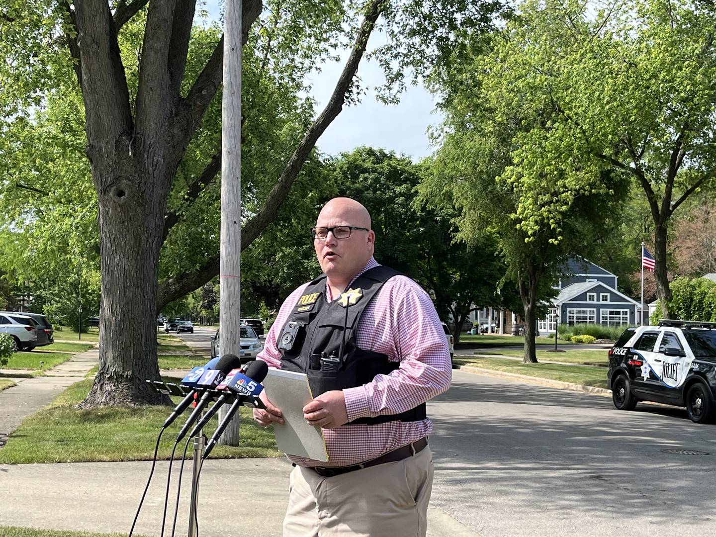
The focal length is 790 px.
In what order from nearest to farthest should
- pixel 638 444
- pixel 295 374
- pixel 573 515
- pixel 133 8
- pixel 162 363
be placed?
1. pixel 295 374
2. pixel 573 515
3. pixel 638 444
4. pixel 133 8
5. pixel 162 363

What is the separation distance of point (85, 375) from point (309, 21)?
1154cm

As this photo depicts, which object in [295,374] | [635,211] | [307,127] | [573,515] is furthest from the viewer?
[635,211]

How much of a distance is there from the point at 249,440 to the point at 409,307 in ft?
26.0

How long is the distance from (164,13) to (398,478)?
443 inches

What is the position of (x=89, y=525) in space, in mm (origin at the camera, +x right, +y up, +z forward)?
(-2068, -1980, 6113)

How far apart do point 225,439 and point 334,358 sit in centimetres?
750

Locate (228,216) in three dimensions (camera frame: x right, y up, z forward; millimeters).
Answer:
(-1654, 666, 10164)

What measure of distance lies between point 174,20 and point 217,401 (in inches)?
469

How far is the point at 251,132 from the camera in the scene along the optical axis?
22.0m

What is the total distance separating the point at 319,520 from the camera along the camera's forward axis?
10.7 ft

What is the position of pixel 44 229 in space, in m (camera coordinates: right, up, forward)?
(-10.03, 1.23, 25.36)

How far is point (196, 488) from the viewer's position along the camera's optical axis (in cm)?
284

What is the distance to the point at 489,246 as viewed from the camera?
157ft

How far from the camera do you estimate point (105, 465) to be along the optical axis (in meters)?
8.70

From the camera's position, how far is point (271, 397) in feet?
10.2

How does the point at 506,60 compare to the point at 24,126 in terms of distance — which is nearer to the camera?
the point at 24,126

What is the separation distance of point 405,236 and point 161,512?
3841 centimetres

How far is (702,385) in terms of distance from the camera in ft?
46.6

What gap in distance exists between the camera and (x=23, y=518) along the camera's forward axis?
6.24m

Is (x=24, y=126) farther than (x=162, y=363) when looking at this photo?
No

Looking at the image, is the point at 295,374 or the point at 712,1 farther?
the point at 712,1

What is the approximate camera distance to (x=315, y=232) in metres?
3.53
